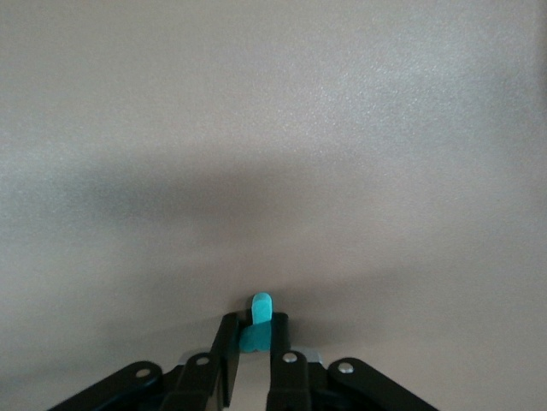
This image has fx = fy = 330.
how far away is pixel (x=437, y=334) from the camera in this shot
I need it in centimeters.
16.1 centimetres
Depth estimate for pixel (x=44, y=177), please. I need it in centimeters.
14.3 centimetres
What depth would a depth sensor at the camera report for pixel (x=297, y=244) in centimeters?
15.1 centimetres
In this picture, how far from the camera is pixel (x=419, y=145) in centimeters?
14.5 centimetres
